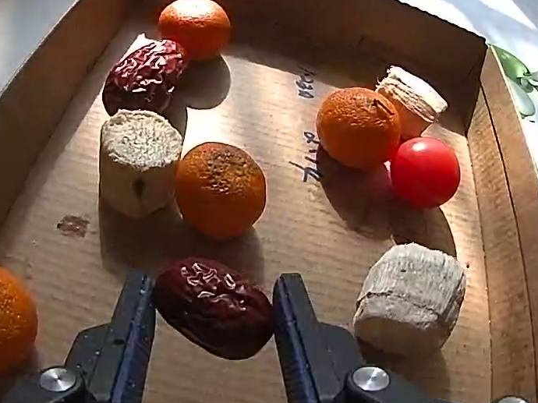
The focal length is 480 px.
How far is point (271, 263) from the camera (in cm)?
16.4
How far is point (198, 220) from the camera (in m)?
0.15
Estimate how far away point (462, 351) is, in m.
0.15
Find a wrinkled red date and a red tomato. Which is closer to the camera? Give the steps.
Wrinkled red date: at (206, 300), depth ≈ 10.9 cm
Red tomato: at (422, 167), depth ≈ 17.6 cm
Comparison: 10.9 < 17.6
Answer: wrinkled red date
